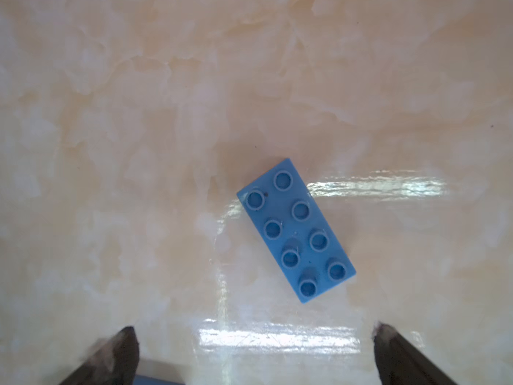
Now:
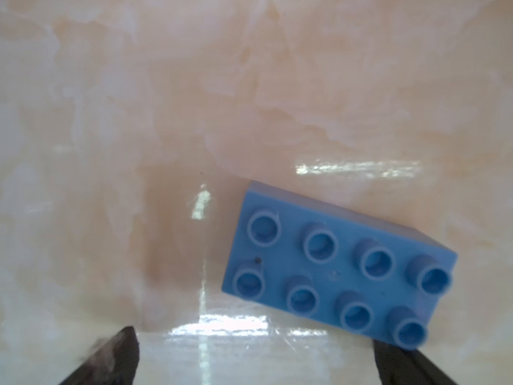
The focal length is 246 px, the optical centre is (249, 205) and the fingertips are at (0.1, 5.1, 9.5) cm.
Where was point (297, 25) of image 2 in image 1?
[315, 50]
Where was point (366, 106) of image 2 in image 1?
[361, 98]
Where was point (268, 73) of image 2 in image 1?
[298, 81]
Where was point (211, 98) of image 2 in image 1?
[262, 99]
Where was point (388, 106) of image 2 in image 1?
[375, 97]
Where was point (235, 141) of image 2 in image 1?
[277, 125]
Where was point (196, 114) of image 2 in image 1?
[253, 109]
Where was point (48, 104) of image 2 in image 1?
[162, 108]
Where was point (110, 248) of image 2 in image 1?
[194, 200]
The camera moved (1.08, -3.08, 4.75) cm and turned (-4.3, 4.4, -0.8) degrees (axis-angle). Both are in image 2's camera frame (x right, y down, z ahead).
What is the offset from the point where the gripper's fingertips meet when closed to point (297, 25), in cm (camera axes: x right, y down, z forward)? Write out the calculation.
In image 1: (315, 50)
Lens distortion: small
With the camera's turn undone = (315, 50) rotated by (4.3, -4.4, 0.8) degrees = (300, 27)
Disparity in x = 300 - 297 = 3 px, too small to triangulate
Estimated depth: about 8.0 cm
Right of the camera: about 1.6 cm
Down from the camera: about -5.5 cm
From the fingertips = (right, down, depth) - fingertips = (1.6, -5.5, 8.0) - (0.1, 5.1, 9.5) = (1.5, -10.6, -1.5) cm
Would closing now pinch that exact spot? no
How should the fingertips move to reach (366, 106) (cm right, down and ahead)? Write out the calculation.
In image 1: (361, 98)
Lens distortion: small, but non-square pixels can throw off triangulation
Estimated depth: about 8.3 cm
Right of the camera: about 3.9 cm
Down from the camera: about -3.1 cm
From the fingertips = (right, down, depth) - fingertips = (3.9, -3.1, 8.3) - (0.1, 5.1, 9.5) = (3.8, -8.2, -1.2) cm
Would closing now pinch that exact spot? no
